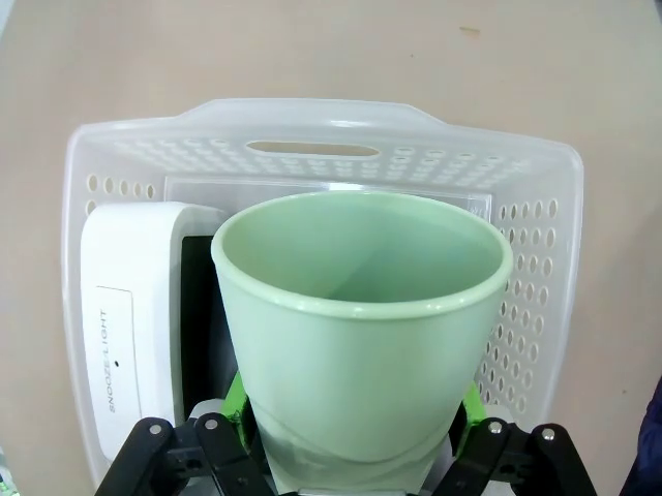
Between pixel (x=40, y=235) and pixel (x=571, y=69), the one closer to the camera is pixel (x=571, y=69).
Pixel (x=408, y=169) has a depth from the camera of 16.8 centimeters.
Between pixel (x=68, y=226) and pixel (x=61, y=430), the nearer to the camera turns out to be pixel (x=68, y=226).
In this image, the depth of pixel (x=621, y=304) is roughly 19.3 centimeters.
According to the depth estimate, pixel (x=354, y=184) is 19.9 centimeters from the camera.
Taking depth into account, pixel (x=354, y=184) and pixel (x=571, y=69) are 16.6 centimeters apart.
